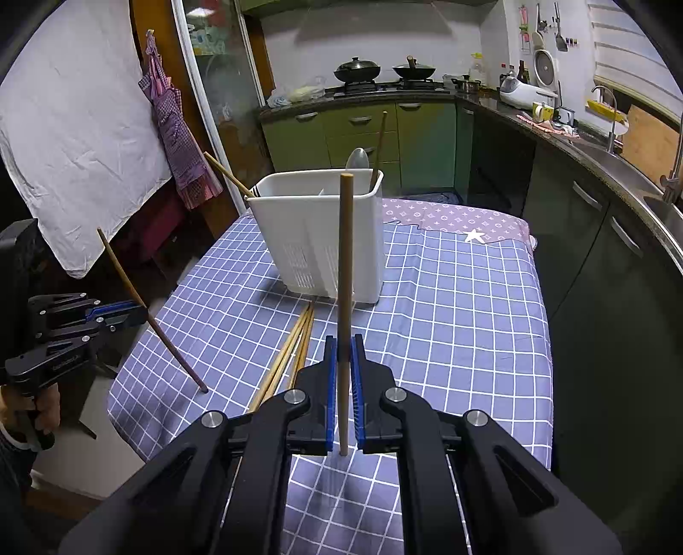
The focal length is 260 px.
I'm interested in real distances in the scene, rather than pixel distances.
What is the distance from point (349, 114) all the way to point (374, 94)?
21.0cm

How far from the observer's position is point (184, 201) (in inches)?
49.23

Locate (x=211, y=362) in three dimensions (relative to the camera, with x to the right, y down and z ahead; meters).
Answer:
(-0.173, 0.109, 0.315)

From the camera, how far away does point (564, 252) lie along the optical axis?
24.45 inches

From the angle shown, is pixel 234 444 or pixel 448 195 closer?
pixel 234 444

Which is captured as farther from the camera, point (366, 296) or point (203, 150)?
point (203, 150)

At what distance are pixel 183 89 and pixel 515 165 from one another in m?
1.548

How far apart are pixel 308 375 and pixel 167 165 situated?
4.866 feet

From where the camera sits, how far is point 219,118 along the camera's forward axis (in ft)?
3.485

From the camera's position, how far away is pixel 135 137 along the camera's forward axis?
80.7 cm

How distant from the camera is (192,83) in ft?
2.573

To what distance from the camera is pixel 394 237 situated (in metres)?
0.431

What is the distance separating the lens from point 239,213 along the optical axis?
4.373 feet

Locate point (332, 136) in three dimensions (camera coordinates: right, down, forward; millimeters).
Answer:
(-42, -963, 1549)

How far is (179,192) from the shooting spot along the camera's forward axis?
119.1 cm

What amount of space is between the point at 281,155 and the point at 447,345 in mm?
1769

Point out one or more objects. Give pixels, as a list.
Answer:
- pale chopstick (346, 273)

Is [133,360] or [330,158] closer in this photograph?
[133,360]
